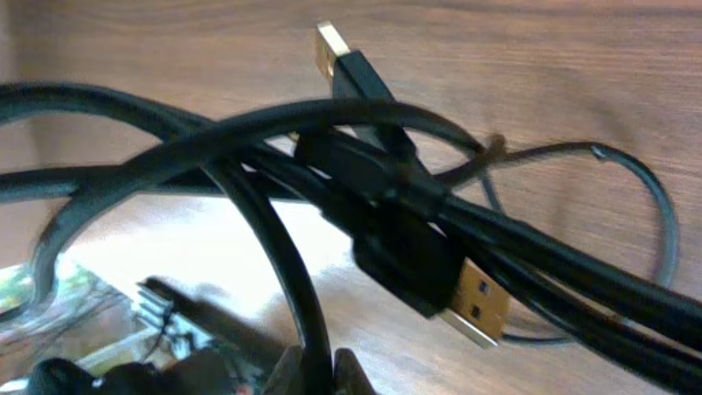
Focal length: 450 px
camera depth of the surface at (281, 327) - 44.7 cm
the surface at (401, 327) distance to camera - 35.1 cm
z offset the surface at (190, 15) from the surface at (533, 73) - 16.2 cm
